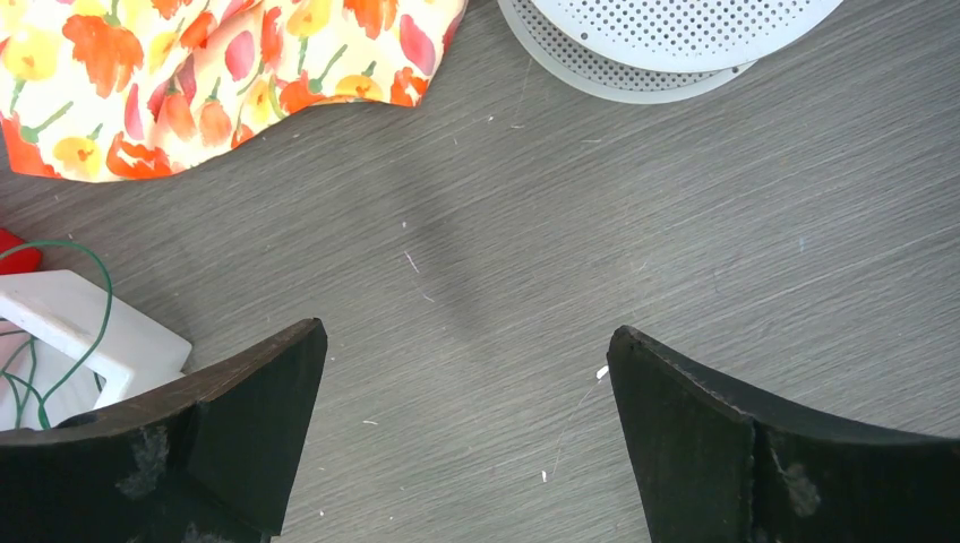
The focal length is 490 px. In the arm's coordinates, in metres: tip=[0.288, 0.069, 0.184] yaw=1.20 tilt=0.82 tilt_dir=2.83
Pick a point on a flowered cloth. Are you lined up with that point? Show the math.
Flowered cloth: at (148, 82)
Going straight down, the gripper lands at: (486, 290)
Error right in the image ~ -0.199 m
Error up in the image ~ 0.128 m
Image right, in the arm's axes = (cos(yaw), sin(yaw)) = (cos(1.20), sin(1.20)) = (0.362, 0.932)
Image up, in the arm's axes = (-sin(yaw), cos(yaw)) = (-0.932, 0.362)
Move = error right * image right + error up * image up = -0.199 * (0.362, 0.932) + 0.128 * (-0.932, 0.362) = (-0.191, -0.139) m
New position = tip + move = (0.288, 0.069) + (-0.191, -0.139) = (0.097, -0.070) m
Distance to move = sqrt((-0.191)**2 + (-0.139)**2) = 0.236 m
Lined up (within 0.02 m)? 0.236 >= 0.02, so no
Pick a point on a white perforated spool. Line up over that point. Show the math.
White perforated spool: at (678, 36)
Going straight down, the gripper lands at: (486, 290)
Error right in the image ~ 0.099 m
Error up in the image ~ 0.133 m
Image right, in the arm's axes = (cos(yaw), sin(yaw)) = (cos(1.20), sin(1.20)) = (0.362, 0.932)
Image up, in the arm's axes = (-sin(yaw), cos(yaw)) = (-0.932, 0.362)
Move = error right * image right + error up * image up = 0.099 * (0.362, 0.932) + 0.133 * (-0.932, 0.362) = (-0.088, 0.140) m
New position = tip + move = (0.288, 0.069) + (-0.088, 0.140) = (0.200, 0.209) m
Distance to move = sqrt((-0.088)**2 + 0.140**2) = 0.165 m
Lined up to begin with (within 0.02 m)? 0.165 >= 0.02, so no
